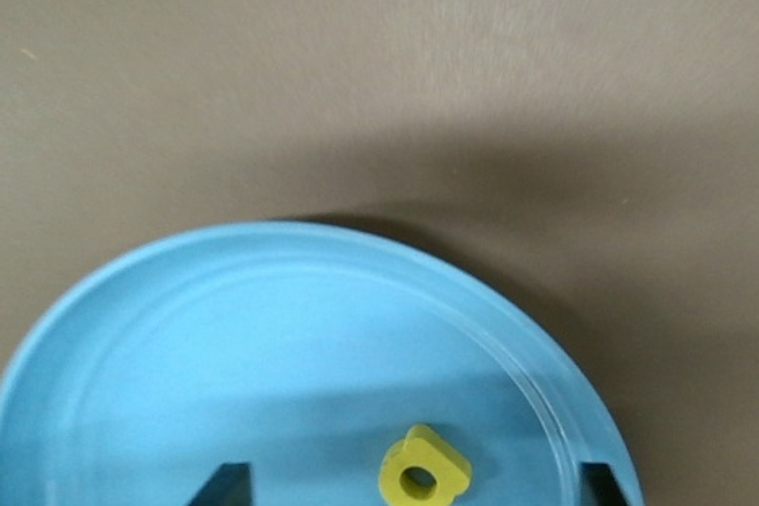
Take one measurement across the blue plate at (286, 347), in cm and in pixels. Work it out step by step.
Actual size: about 17.9 cm
Edge pixels: (2, 384), (633, 472)
Apparent size = sqrt((633 - 2)^2 + (472 - 384)^2) = 637 px
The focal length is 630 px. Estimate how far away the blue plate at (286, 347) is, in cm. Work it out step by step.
Depth = focal length * actual size / apparent size = 630 * 17.9 / 637 = 17.7 cm
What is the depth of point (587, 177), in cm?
18.1
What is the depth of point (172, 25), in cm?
18.0
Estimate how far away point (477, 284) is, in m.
0.160
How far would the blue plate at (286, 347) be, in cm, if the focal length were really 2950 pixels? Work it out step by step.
Depth = focal length * actual size / apparent size = 2950 * 17.9 / 637 = 82.9 cm
